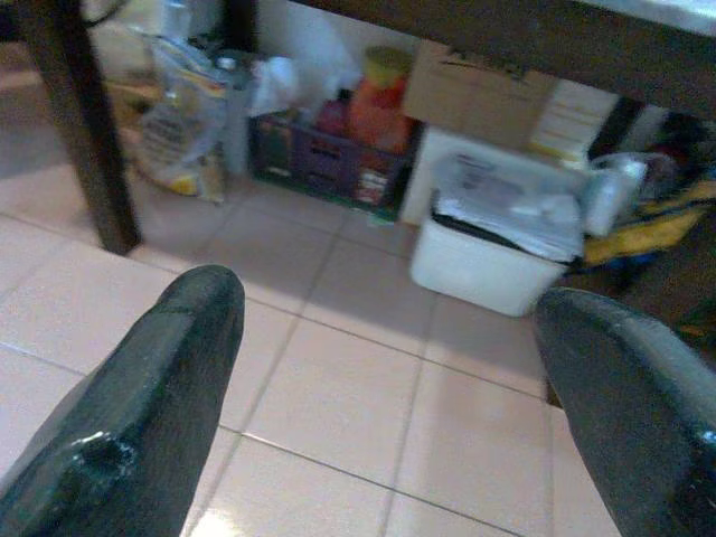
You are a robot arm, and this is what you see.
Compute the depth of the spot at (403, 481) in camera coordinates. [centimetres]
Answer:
78.8 centimetres from the camera.
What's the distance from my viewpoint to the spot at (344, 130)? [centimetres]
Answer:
112.9 centimetres, roughly.
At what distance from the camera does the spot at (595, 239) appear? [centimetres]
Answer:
The depth is 101.9 centimetres.
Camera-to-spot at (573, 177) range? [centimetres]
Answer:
The camera is 101.5 centimetres from the spot at (573, 177).
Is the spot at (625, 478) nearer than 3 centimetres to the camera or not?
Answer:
no
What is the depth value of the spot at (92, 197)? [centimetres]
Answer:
Roughly 88.9 centimetres.
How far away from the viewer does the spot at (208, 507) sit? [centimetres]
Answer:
Around 71.5 centimetres.
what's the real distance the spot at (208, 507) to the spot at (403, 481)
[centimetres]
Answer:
Close to 32.2 centimetres.
